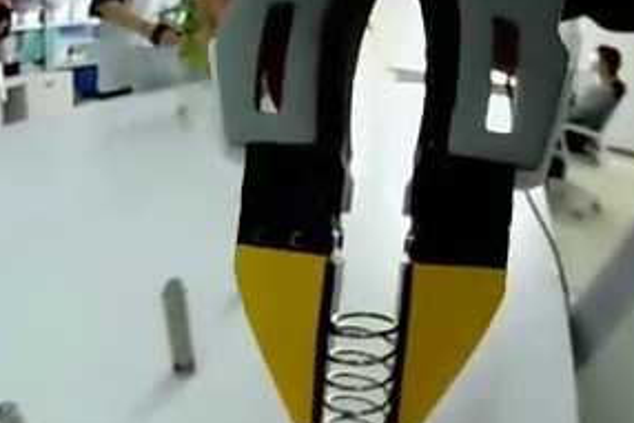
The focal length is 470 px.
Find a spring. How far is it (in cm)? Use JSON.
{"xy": [358, 406], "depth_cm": 10.5}
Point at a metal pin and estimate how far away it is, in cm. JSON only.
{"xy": [180, 328], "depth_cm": 23.9}
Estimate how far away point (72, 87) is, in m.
2.837
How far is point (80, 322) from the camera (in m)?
0.273
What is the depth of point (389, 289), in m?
0.362
